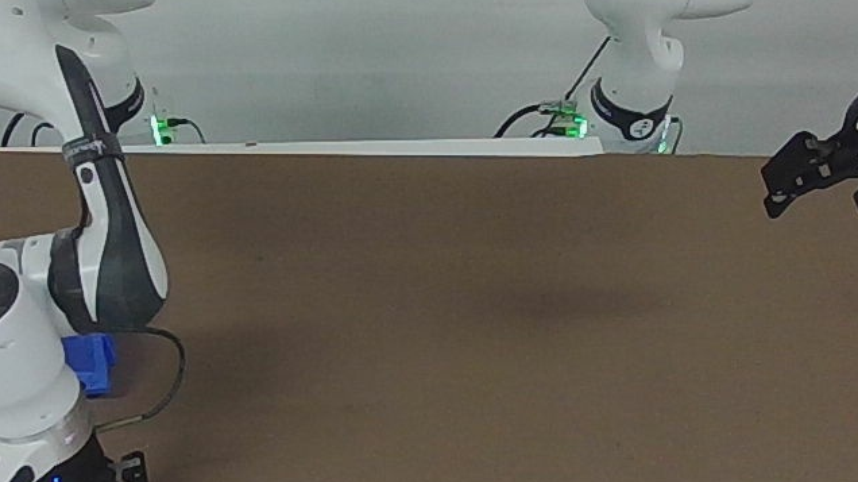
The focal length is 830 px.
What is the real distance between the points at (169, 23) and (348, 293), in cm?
97.2
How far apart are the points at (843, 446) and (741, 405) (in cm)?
12.1
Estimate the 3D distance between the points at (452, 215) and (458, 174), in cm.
8.0
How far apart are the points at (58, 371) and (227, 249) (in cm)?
47.0
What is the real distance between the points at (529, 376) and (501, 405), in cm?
5.8
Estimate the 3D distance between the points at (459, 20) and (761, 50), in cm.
69.6
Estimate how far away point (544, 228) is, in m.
1.169
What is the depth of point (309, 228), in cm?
116.4
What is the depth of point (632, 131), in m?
1.311
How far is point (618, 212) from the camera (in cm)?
118.2
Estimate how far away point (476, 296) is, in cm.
109.9
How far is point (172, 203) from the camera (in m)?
1.181
